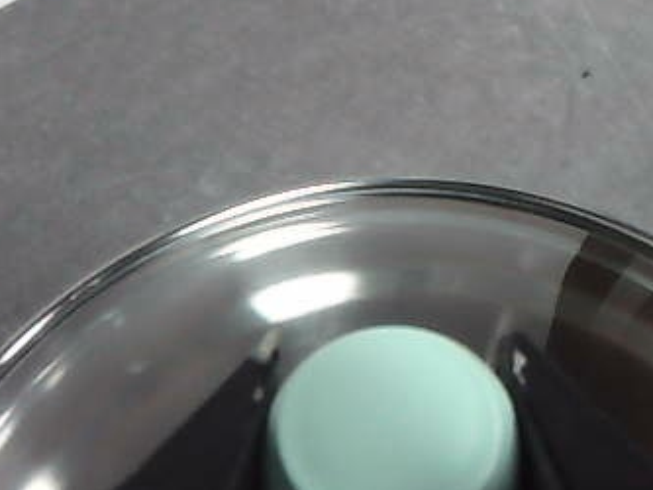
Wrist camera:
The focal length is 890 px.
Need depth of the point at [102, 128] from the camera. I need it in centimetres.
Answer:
Roughly 43.0 cm.
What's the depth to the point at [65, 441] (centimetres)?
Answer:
Estimated at 17.2 cm.
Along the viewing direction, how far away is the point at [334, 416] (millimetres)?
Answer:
About 104 mm.
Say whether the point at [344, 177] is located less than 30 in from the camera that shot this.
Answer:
Yep.
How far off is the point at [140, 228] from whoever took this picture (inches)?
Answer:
15.2 in or so.
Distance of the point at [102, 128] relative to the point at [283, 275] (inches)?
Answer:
The distance is about 10.5 in.
